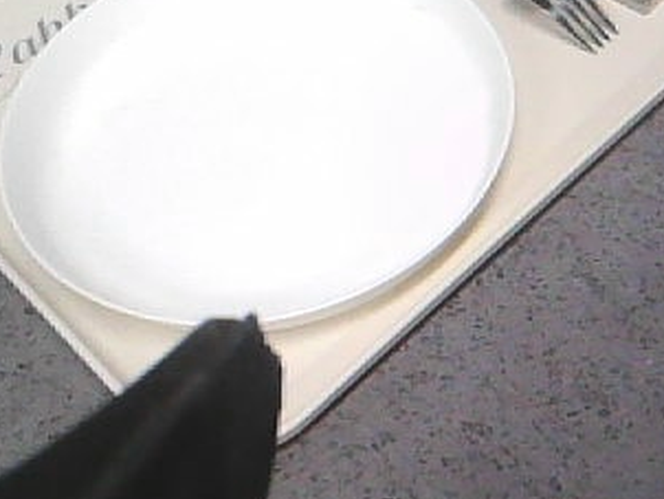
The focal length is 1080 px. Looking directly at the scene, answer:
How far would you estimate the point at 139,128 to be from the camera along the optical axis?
417mm

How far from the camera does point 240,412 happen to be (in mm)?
112

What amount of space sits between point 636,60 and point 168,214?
185mm

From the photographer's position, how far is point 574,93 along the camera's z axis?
40.0cm

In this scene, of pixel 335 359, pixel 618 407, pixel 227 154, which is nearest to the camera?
pixel 618 407

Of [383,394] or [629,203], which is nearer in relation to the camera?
[383,394]

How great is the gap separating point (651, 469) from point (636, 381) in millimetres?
29

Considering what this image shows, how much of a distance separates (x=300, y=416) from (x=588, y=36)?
19.1cm

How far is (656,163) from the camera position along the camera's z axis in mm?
378

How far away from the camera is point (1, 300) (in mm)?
388

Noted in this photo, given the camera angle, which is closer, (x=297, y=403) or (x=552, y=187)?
(x=297, y=403)

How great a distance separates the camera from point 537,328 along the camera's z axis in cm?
34.9

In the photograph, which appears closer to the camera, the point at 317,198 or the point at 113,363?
the point at 113,363

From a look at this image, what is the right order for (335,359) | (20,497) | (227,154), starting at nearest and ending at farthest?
(20,497) → (335,359) → (227,154)

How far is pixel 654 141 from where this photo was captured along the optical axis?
38.4cm

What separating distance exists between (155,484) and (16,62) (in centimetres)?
39.0

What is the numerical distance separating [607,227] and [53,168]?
0.654 ft

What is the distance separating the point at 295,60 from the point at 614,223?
0.14m

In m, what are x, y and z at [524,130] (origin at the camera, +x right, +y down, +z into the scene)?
(0.071, -0.044, 0.393)

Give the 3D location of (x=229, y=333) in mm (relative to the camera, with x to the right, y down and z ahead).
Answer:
(-10, 8, 113)

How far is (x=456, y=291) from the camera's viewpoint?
0.36m

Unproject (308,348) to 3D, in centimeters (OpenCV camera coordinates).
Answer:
(-0.7, 3.1, 35.5)

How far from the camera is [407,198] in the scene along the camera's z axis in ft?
1.24
